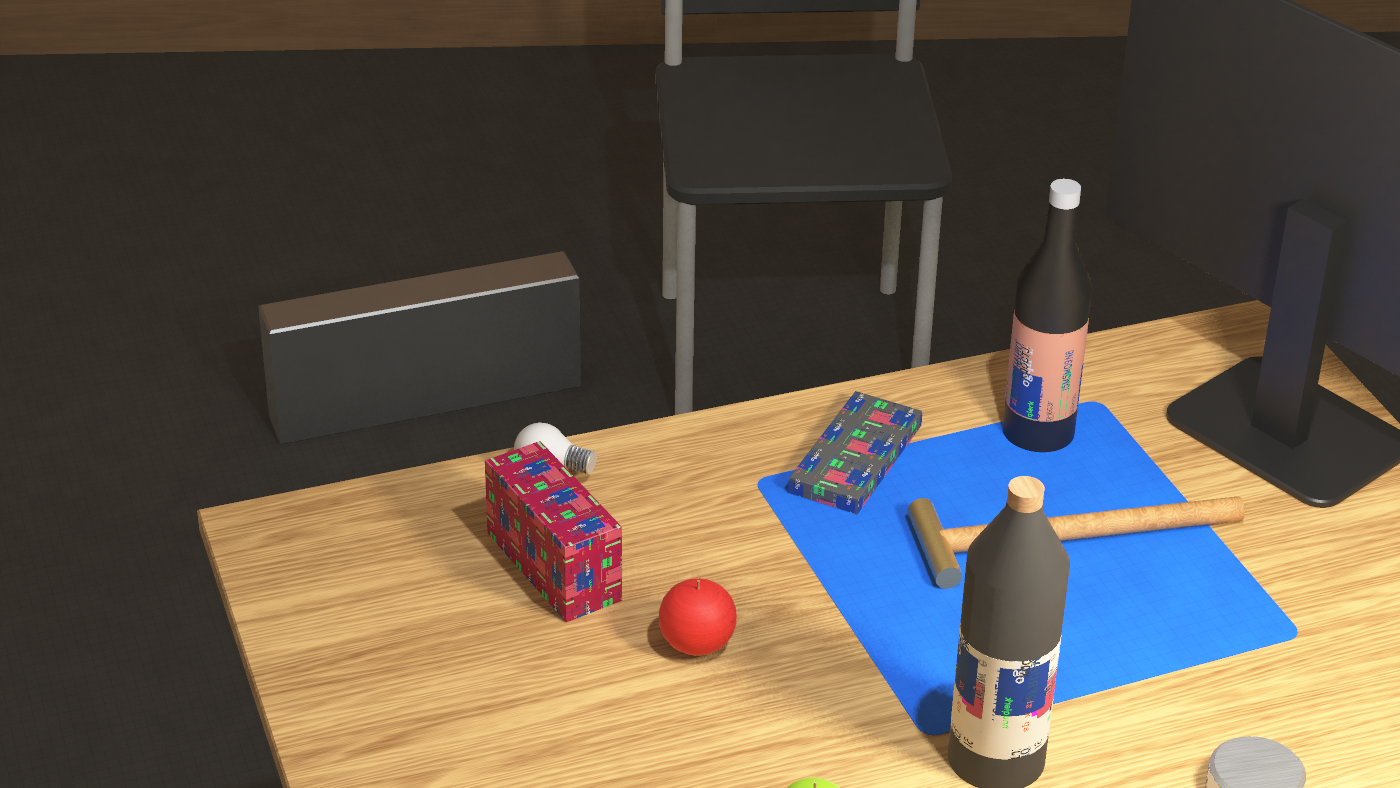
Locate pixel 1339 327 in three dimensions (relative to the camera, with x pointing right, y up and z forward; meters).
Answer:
(0.646, 0.067, 2.726)

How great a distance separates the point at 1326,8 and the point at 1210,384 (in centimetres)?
276.9

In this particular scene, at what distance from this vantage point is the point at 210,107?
5175 millimetres

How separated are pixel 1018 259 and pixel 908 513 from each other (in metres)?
2.146

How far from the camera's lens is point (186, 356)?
451.0 cm

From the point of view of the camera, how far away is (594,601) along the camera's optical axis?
258.6 cm

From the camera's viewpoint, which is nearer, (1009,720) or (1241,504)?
(1009,720)

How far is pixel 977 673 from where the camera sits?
2.337 m

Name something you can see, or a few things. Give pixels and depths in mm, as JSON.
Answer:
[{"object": "bottle", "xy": [1009, 644], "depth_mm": 2303}]

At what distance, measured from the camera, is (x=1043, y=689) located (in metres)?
2.347

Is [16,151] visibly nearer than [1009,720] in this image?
No

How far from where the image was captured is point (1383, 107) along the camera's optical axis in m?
2.573

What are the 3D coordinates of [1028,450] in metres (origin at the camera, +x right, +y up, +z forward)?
(0.342, -0.059, 2.811)

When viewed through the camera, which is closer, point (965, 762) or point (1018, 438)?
point (965, 762)

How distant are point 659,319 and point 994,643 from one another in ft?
7.743

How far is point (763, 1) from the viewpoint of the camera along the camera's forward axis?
4.356 m

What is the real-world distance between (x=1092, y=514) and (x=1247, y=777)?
1.281ft

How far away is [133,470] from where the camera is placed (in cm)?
425.8
